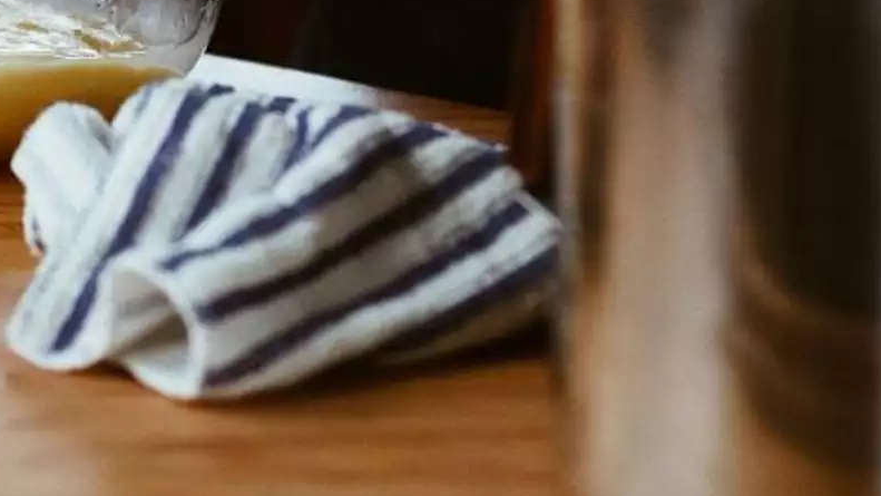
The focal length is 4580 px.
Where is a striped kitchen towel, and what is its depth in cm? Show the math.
Location: (266, 239)
Edge pixels: (26, 234), (557, 244)
Apparent size = sqrt((557 - 26)^2 + (244 - 234)^2) = 531 px
Actual size ≈ 13.3 cm
Distance = focal length * actual size / apparent size = 4580 * 13.3 / 531 = 114.7 cm
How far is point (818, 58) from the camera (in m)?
0.979
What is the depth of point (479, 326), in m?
1.155
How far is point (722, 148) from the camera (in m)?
0.994
